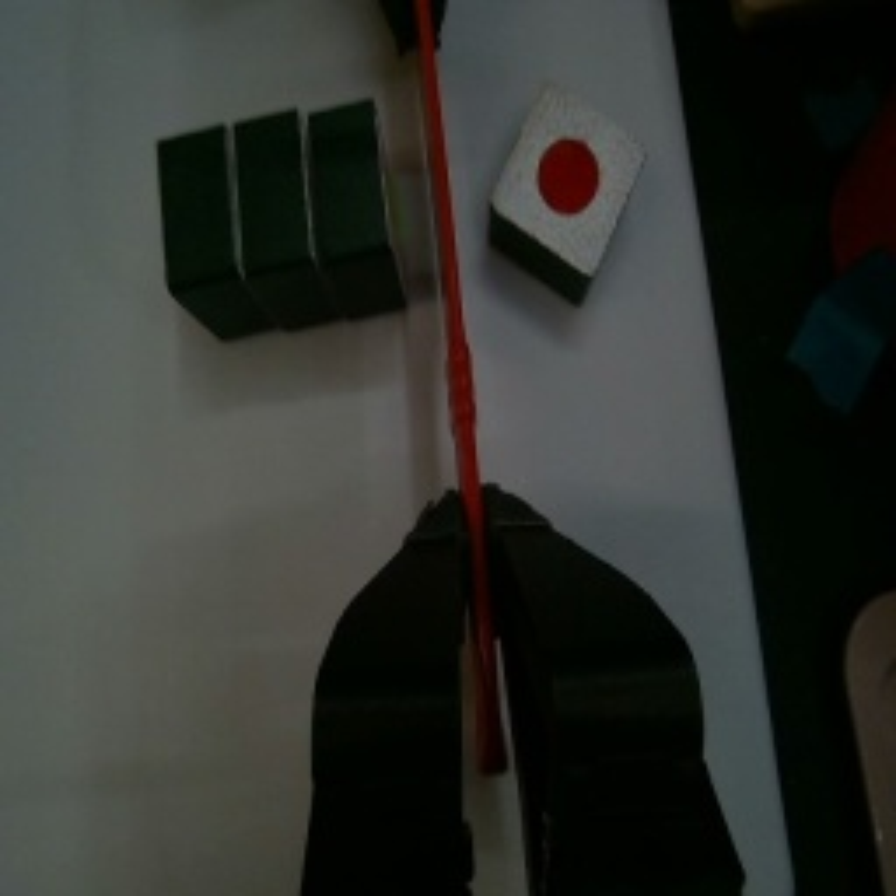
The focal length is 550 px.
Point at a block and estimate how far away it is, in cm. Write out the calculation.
Location: (558, 201)
Opposite edges: (506, 164), (616, 219)
Size in pixels = sqrt((616 - 506)^2 + (219 - 164)^2) = 123 px
Real size: about 3.7 cm
Depth = focal length * real size / size in pixels = 550 * 3.7 / 123 = 16.5 cm
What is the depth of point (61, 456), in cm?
19.2
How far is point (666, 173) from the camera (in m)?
0.196
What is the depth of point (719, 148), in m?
0.197
